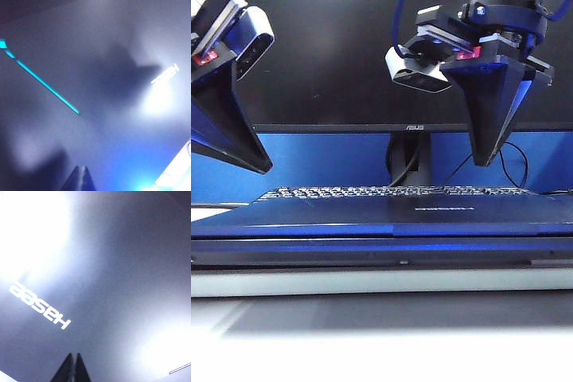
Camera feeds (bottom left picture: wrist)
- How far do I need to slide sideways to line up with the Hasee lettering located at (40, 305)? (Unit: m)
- 0.029 m to the left
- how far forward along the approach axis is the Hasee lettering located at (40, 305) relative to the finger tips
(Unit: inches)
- 1.7 in
